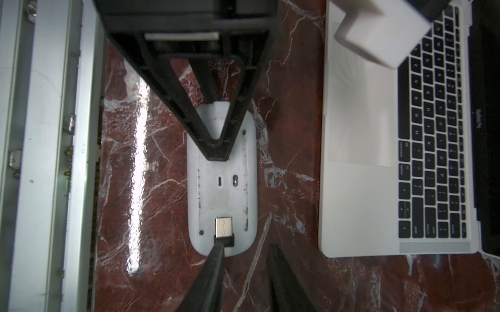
By how much should the gripper move forward to bring its tips level with the white mouse at (222, 183)?
1: 0.095m 2: 0.045m

2

How far is the fingertip position from the receiver at (219, 228)?
1: 0.229m 2: 0.070m 3: 0.126m 4: 0.038m

4

Specify the displacement of the fingertips to the metal rail at (48, 161), resolved along the gripper's left-right, up-down and forward-back axes.
1: left 0.145m, down 0.026m and forward 0.048m 2: right 0.145m, down 0.026m and forward 0.048m 3: left 0.145m, up 0.026m and forward 0.048m 4: right 0.145m, up 0.026m and forward 0.048m

3

Say the move that gets the fingers lined up with the white mouse at (222, 183). Answer in meters.

Left 0.019m and up 0.011m

